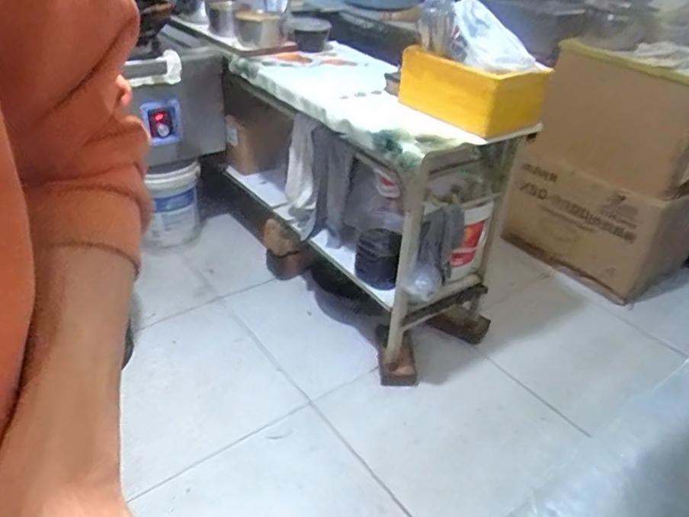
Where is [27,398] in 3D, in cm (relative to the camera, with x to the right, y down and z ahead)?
(-14.8, 6.6, 25.0)

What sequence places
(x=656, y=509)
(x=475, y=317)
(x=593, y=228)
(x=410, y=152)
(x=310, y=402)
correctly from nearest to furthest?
1. (x=656, y=509)
2. (x=410, y=152)
3. (x=310, y=402)
4. (x=475, y=317)
5. (x=593, y=228)

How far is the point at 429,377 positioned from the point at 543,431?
38.0 centimetres

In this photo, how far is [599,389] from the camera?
5.722 ft

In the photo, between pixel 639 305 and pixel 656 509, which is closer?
pixel 656 509

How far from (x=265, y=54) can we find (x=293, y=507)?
1.46 m

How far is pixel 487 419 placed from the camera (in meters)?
1.65

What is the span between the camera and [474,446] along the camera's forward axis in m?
1.58

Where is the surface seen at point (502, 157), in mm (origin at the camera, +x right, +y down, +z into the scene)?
(483, -308, 1631)

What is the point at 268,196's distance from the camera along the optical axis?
82.44 inches

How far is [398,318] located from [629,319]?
3.570 feet

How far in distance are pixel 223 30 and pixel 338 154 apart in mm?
805

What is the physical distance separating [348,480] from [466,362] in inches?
23.96

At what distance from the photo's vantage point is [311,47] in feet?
6.39

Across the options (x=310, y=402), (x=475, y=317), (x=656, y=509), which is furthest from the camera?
(x=475, y=317)

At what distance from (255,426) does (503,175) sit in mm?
1061

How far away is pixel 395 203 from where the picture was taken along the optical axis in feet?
4.96

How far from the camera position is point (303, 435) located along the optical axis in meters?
1.53

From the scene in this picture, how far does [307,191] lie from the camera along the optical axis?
1799 mm

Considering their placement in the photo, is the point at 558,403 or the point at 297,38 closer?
the point at 558,403

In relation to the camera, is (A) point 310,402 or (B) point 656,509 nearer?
(B) point 656,509

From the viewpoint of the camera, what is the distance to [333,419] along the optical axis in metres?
1.60

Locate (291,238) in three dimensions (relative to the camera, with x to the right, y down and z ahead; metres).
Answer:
(-0.199, -0.076, 2.011)
